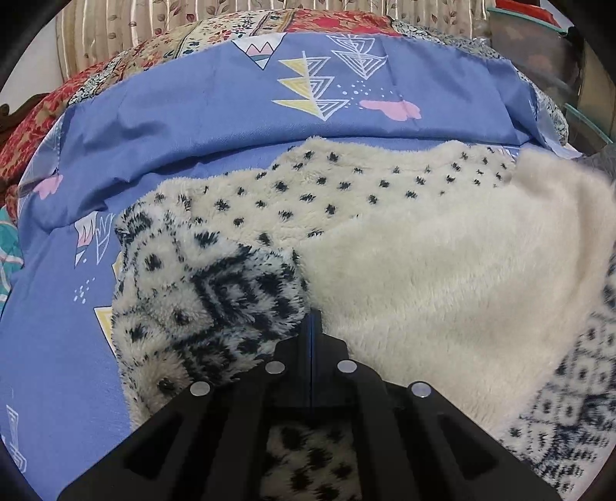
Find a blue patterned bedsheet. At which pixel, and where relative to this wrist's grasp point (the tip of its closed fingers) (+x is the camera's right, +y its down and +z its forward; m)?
[192, 115], offset (-0.147, -0.221, 0.100)

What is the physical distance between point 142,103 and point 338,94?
0.949ft

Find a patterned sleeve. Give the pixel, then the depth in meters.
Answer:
(215, 293), 0.094 meters

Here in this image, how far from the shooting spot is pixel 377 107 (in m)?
0.250

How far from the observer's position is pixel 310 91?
0.252 meters

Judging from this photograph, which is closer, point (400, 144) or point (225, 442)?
point (225, 442)

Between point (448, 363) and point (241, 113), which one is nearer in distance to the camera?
point (448, 363)

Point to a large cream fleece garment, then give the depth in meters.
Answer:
[423,269], 0.114 meters

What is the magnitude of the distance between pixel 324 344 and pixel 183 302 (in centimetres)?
6.1

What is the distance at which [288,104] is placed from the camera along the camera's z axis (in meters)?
0.243

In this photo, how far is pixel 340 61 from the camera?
0.814 feet

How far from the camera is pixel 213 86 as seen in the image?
23.8 cm

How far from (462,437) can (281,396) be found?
0.195ft

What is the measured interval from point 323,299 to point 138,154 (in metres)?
0.306

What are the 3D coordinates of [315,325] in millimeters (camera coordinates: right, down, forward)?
(3, 28, 105)

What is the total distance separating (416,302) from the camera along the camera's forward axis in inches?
4.30

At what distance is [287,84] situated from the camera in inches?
9.83

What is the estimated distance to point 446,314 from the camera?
0.340 ft

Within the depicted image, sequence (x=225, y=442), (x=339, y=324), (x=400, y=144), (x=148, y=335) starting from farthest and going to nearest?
1. (x=400, y=144)
2. (x=339, y=324)
3. (x=148, y=335)
4. (x=225, y=442)

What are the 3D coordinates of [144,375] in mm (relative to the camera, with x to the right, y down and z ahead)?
(-71, 49, 76)
